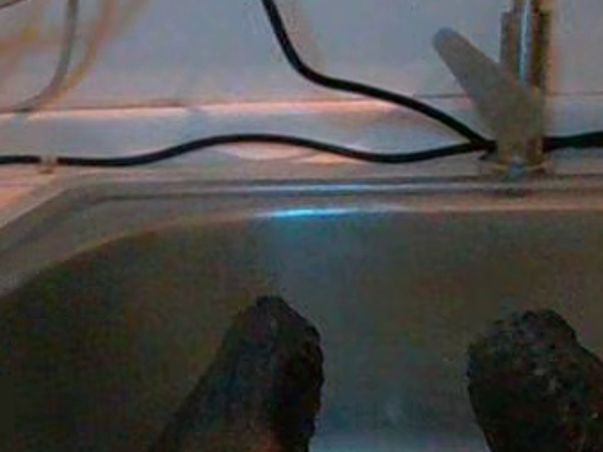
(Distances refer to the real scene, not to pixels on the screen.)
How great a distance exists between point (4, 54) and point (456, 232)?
31.4 centimetres

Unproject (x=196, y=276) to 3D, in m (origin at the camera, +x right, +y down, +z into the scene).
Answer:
(-0.055, 0.027, 0.383)

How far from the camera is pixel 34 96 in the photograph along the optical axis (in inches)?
19.39

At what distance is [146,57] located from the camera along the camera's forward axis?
47.4 cm

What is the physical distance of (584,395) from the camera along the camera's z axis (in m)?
0.074

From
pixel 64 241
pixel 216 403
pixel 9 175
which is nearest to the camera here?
pixel 216 403

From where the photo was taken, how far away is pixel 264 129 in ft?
1.537

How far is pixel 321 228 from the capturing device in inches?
15.28

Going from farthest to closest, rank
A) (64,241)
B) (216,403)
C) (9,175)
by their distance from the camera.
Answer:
(9,175), (64,241), (216,403)

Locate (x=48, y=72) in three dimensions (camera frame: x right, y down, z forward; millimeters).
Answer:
(-164, -99, 485)

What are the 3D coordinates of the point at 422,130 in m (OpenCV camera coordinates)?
(0.076, -0.059, 0.450)

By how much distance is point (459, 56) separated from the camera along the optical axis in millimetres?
365

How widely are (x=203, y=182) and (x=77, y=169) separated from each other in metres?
0.109

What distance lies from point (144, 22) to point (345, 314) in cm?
22.5

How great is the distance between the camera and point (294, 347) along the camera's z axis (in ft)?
0.296

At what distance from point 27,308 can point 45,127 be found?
209 millimetres

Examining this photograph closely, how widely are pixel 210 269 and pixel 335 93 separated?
151 mm

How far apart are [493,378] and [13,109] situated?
1.543ft

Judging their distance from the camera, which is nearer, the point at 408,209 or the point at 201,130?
the point at 408,209

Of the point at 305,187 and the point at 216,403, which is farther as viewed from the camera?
the point at 305,187

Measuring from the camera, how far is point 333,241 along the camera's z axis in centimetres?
38.9

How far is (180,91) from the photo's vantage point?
480 mm
